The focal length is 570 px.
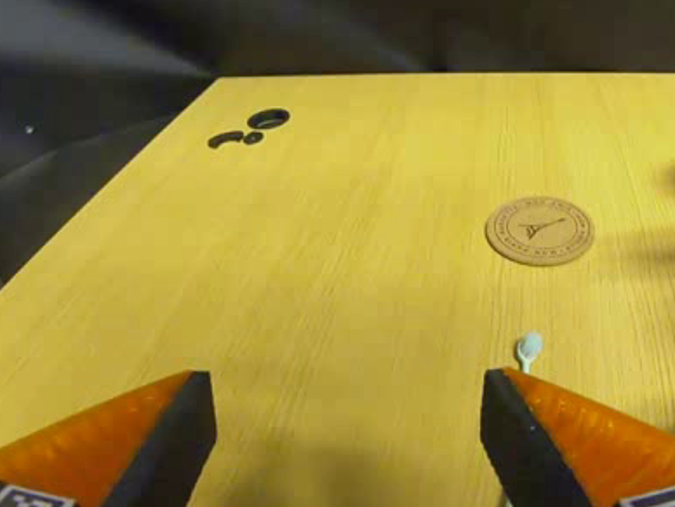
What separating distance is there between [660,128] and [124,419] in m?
0.612

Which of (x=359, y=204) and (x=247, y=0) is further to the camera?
(x=247, y=0)

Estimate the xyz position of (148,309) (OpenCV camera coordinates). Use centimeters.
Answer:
(-14.9, 5.5, 42.8)

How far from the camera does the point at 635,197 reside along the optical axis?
45.8 cm

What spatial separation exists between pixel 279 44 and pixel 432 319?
48.4cm

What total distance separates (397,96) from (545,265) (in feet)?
1.189

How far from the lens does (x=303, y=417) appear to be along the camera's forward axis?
0.338 meters

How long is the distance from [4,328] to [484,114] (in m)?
0.563

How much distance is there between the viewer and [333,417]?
33.5 cm

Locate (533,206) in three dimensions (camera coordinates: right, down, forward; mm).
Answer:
(171, -42, 465)

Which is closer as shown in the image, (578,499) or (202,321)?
(578,499)

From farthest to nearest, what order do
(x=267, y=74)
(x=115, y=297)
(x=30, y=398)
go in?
(x=267, y=74)
(x=115, y=297)
(x=30, y=398)

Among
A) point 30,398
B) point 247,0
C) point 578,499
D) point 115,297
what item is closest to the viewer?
point 578,499

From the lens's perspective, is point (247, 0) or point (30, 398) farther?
point (247, 0)

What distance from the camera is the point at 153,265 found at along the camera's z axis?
1.536ft

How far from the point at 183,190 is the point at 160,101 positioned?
0.909 ft

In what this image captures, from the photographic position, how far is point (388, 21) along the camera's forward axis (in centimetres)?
61.6

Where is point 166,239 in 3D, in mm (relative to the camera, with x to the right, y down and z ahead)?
(-156, -10, 495)

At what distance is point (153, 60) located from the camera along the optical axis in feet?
2.314

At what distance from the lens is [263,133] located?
62.8 cm

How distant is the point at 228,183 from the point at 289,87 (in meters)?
0.244

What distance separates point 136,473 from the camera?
0.100 m

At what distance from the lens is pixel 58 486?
3.56 inches
